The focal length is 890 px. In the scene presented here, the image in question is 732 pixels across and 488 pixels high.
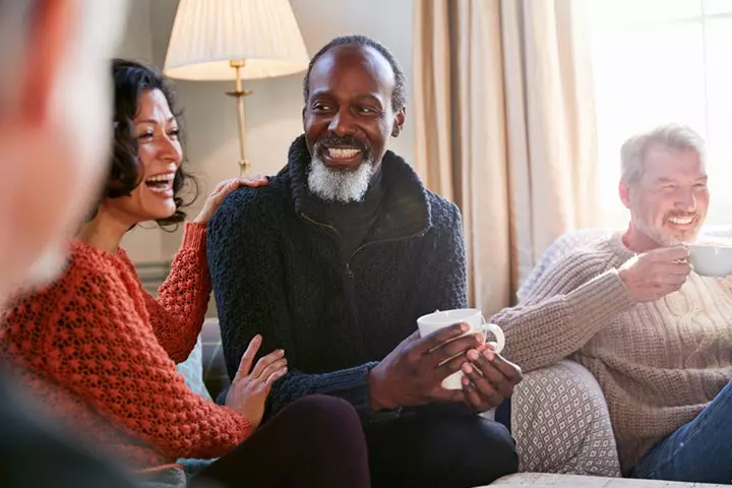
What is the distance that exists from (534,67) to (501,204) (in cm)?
41

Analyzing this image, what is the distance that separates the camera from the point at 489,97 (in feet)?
8.61

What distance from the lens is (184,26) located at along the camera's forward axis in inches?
104

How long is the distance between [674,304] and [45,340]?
4.48 ft

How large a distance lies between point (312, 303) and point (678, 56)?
1.63m

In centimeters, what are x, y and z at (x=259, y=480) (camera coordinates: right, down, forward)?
(-12, 26, 98)

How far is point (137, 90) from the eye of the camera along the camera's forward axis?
1.34 metres

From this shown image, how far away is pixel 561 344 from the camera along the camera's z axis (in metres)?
1.78

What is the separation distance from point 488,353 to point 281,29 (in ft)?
5.05

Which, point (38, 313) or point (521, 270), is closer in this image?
point (38, 313)

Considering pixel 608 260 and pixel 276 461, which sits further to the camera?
pixel 608 260

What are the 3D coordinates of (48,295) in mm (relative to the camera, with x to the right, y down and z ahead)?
(-385, 62, 1080)

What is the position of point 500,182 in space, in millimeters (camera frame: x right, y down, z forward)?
(398, -182, 2635)

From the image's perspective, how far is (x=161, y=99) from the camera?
140 cm

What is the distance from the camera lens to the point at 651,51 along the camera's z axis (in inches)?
106

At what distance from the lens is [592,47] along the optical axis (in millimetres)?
2600

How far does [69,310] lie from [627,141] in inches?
53.5

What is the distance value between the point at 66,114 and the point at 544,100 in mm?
2452

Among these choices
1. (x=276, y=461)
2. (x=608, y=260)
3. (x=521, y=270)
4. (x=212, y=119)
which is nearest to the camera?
(x=276, y=461)

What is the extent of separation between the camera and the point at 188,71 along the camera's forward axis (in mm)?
2797

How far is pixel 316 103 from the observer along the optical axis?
1.67 m

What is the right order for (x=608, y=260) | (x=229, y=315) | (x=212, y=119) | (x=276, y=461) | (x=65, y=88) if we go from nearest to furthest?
1. (x=65, y=88)
2. (x=276, y=461)
3. (x=229, y=315)
4. (x=608, y=260)
5. (x=212, y=119)
